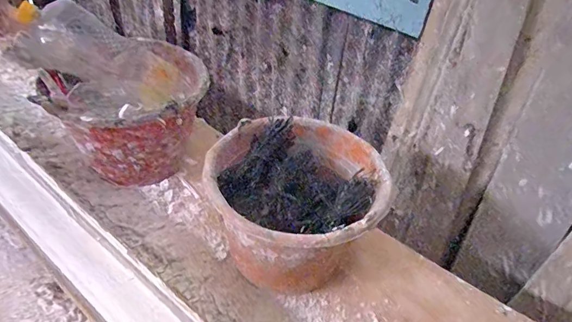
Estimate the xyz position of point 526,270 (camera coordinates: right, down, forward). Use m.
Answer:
(0.470, 0.213, 0.800)

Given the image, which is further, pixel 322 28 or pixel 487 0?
pixel 322 28

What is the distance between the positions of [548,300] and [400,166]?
0.375 meters

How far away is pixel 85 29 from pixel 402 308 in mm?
687

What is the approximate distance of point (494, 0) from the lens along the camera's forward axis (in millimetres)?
676

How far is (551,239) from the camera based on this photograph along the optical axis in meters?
0.757

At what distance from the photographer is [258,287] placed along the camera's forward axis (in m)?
0.655

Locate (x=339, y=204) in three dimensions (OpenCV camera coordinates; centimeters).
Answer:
(8.1, 6.5, 61.7)

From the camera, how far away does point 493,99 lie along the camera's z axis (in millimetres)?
728

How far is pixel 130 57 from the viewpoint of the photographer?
0.734 metres

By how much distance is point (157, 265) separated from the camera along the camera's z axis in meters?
0.675

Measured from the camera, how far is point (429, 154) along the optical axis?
84.4 cm

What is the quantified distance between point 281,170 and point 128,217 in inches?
12.55

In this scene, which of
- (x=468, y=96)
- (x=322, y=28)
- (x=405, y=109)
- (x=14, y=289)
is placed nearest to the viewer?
(x=14, y=289)

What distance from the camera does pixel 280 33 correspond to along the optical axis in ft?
4.152

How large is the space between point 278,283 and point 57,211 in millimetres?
369

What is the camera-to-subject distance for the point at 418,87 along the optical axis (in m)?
0.827

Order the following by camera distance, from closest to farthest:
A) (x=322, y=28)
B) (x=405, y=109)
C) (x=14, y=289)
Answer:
(x=14, y=289) < (x=405, y=109) < (x=322, y=28)

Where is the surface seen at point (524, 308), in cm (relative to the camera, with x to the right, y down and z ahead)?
(47.1, 29.1, 80.7)

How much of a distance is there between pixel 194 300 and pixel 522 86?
2.136ft

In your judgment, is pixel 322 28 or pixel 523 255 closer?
pixel 523 255

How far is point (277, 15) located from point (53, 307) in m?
0.960

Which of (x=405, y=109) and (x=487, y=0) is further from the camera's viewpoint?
(x=405, y=109)
